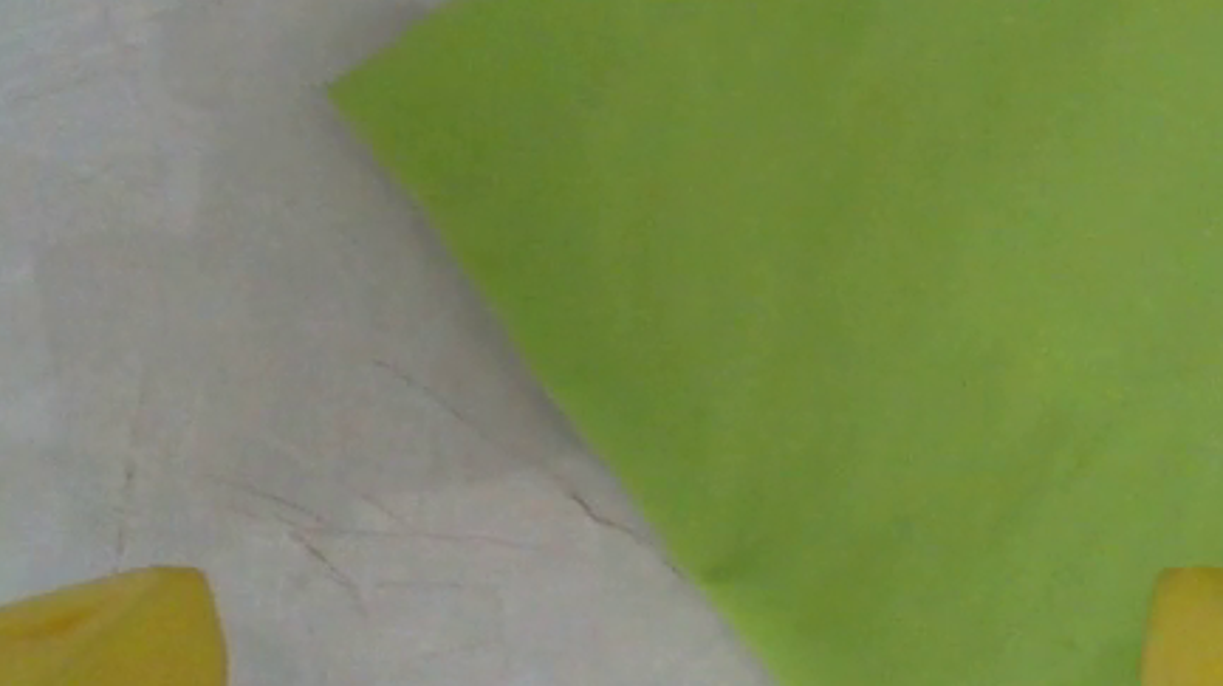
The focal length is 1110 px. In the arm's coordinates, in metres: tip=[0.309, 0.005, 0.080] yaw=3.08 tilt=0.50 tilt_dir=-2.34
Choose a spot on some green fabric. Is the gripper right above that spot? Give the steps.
Green fabric: at (1023, 176)
Spot straight below the gripper: (528, 439)
Gap right in the picture ≈ 0.076 m
Gap up in the picture ≈ 0.034 m
Picture right, in the arm's axes = (cos(yaw), sin(yaw)) = (cos(3.08), sin(3.08)) = (-0.998, 0.062)
Picture up, in the arm's axes = (-sin(yaw), cos(yaw)) = (-0.062, -0.998)
Move = gap right × picture right + gap up × picture up = 0.076 × (-0.998, 0.062) + 0.034 × (-0.062, -0.998) = (-0.078, -0.029) m
Goal = tip + move = (0.309, 0.005) + (-0.078, -0.029) = (0.231, -0.024) m
Distance to move = √((-0.078)² + (-0.029)²) = 0.083 m
Lined up (within 0.02 m)? 0.083 ≥ 0.02, so no
